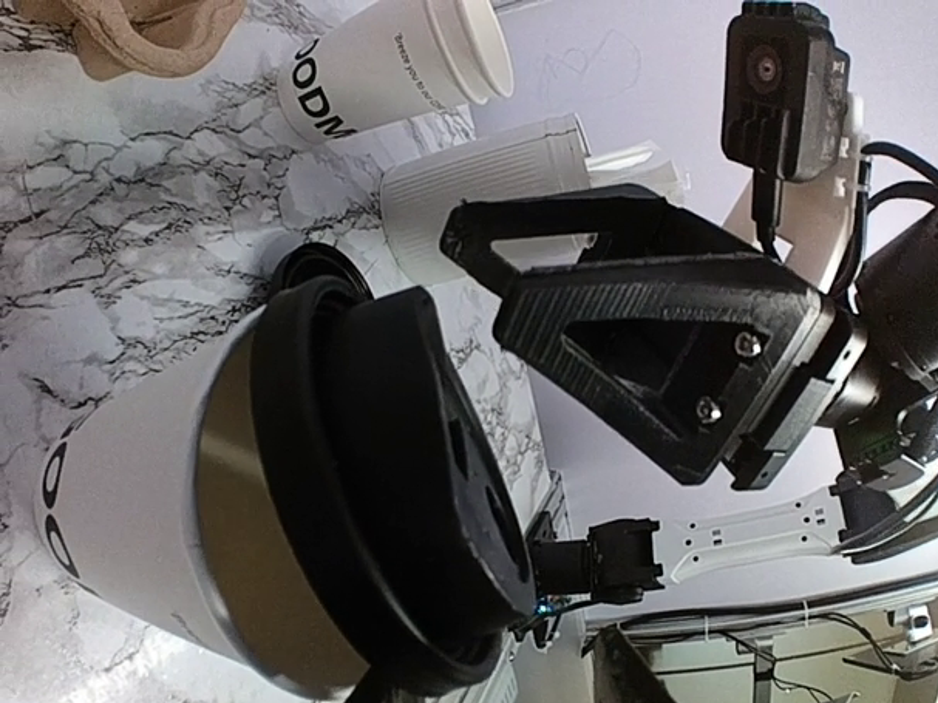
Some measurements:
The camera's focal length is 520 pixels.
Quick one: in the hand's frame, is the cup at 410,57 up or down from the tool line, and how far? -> Up 14.2 cm.
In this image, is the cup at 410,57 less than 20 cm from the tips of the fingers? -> No.
